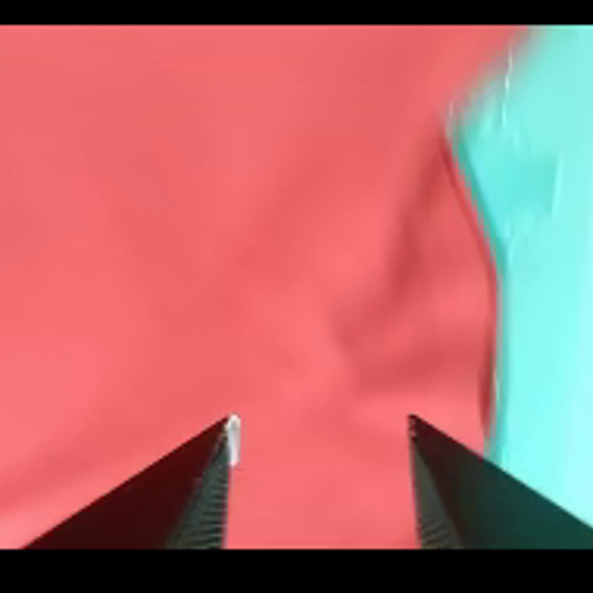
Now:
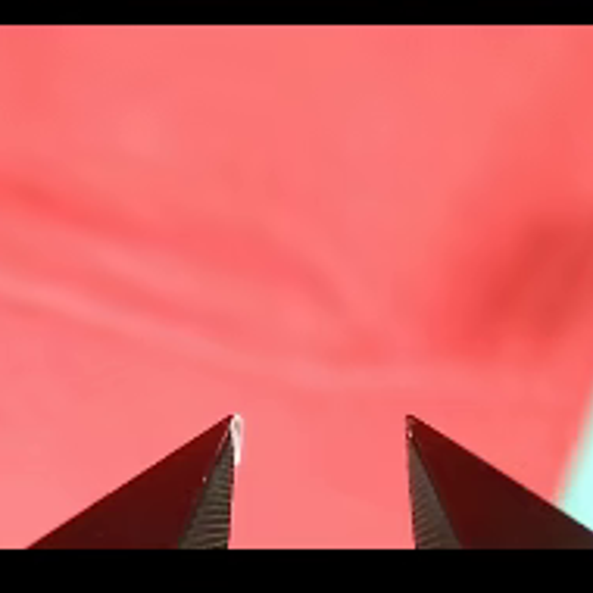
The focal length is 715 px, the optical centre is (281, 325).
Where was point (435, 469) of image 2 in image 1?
on the gripper
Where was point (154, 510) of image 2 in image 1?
on the gripper
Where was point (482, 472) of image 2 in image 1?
on the gripper
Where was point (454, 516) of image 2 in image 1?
on the gripper
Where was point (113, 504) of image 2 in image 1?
on the gripper
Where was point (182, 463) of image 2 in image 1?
on the gripper
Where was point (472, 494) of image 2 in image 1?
on the gripper
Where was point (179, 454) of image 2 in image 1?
on the gripper
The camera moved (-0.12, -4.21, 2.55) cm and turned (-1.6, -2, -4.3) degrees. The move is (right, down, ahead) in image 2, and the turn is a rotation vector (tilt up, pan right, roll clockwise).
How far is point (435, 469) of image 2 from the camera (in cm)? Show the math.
Match in image 1: it moves with the camera, so can't triangulate
Depth ≈ 14.1 cm
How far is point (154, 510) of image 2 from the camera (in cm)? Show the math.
Match in image 1: it moves with the camera, so can't triangulate
Depth ≈ 11.8 cm
